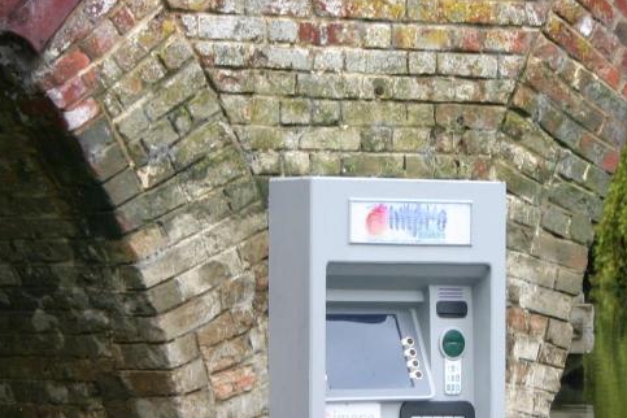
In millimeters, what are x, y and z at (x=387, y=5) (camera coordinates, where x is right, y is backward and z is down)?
(252, -16998, -691)

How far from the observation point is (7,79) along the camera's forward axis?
15.9 m

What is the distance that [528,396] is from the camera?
17830mm

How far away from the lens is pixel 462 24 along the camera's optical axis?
17.2 metres

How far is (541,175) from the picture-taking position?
57.9ft

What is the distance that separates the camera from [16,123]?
637 inches

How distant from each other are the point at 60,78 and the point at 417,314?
206 cm

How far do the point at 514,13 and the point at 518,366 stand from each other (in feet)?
4.20

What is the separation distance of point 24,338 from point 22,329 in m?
0.06

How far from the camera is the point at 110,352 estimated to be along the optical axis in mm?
16752

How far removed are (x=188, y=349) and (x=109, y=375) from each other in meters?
0.47

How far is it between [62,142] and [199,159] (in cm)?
56

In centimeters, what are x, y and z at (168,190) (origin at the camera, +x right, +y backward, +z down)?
(-47, -1626, -6)

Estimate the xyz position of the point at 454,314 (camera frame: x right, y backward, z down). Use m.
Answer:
(0.49, -17.29, 0.37)

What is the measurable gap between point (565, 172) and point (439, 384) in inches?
40.1

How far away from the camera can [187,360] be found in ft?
54.1

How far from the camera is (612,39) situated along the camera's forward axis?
58.5ft

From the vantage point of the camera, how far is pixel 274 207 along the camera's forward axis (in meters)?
16.5
